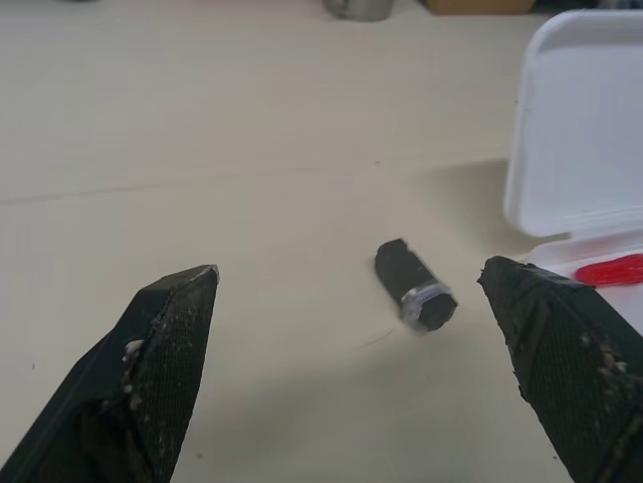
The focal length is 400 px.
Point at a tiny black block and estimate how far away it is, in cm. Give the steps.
Location: (416, 284)
Edges: (377, 253), (443, 324)
Span in pixels = √((443 − 377)² + (324 − 253)²) = 97 px
Actual span ≈ 4.1 cm
Depth = focal length × actual span / span in pixels = 400 × 4.1 / 97 = 16.9 cm
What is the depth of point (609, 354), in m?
0.060
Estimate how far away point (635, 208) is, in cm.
20.0
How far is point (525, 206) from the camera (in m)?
0.179
